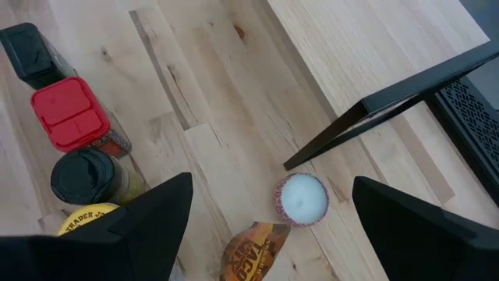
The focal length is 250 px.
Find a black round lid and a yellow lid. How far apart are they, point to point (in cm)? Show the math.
Black round lid: at (82, 176), depth ≈ 18.9 cm
Yellow lid: at (94, 211), depth ≈ 18.1 cm
Difference in the image plane ≈ 2.8 cm
Depth difference = 18.9 − 18.1 = 0.8 cm
Straight-line distance = √(difference in the image plane² + depth difference²) = √(2.8² + 0.8²) = 2.9 cm
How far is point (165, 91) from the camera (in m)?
0.331
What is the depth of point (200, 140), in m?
0.321
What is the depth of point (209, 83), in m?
0.345
